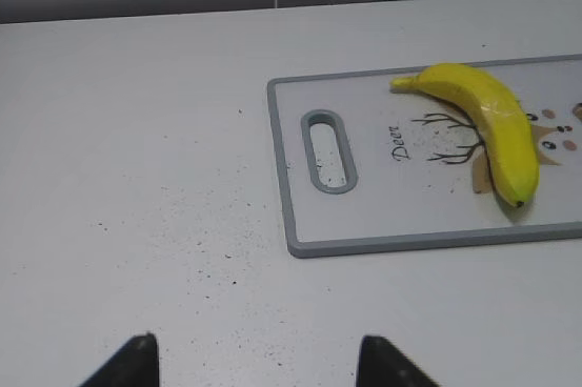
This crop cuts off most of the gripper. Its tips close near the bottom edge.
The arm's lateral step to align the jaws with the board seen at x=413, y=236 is 0.126 m right.
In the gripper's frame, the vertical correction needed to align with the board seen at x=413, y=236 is 0.070 m down.
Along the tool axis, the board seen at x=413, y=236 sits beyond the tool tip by 0.282 m.
